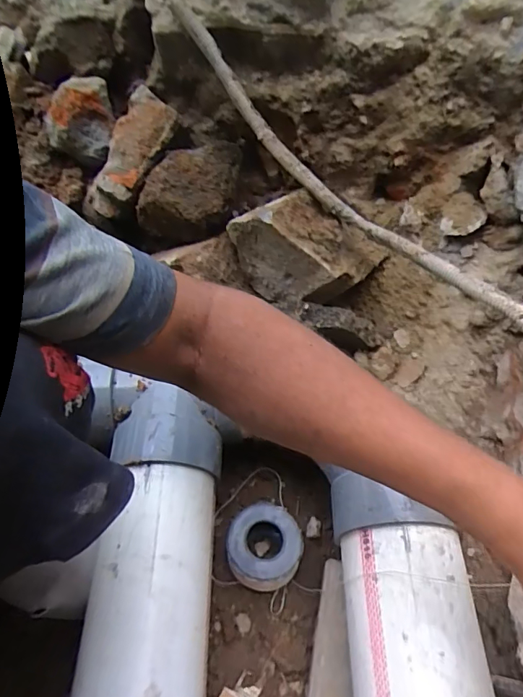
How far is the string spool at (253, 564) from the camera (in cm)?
55.6
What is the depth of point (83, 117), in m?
0.599
